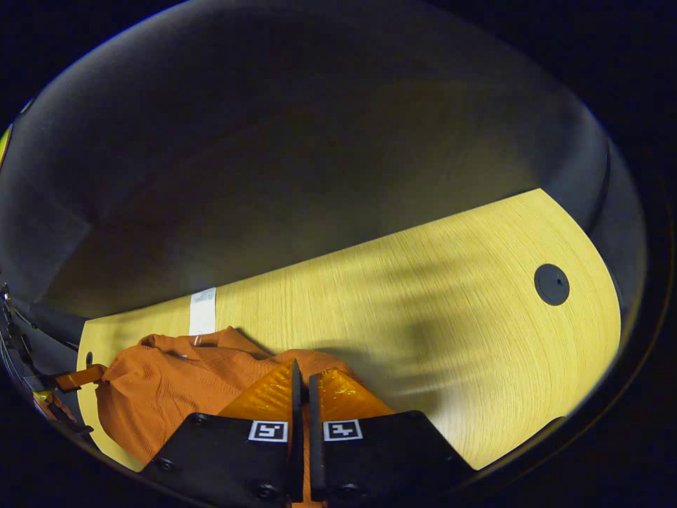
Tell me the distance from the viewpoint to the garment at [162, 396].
The camera is 148 mm from the garment at [162, 396].
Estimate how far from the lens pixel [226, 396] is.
It's roughly 148 mm from the lens.
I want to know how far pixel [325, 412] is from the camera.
Roughly 79 mm from the viewpoint.
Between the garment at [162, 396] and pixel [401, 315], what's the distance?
Around 284 mm.
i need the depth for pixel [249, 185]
Close to 140 mm.
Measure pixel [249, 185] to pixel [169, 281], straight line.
About 185 mm.
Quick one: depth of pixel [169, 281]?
About 215 mm from the camera.
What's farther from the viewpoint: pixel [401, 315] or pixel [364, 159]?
My answer is pixel [401, 315].
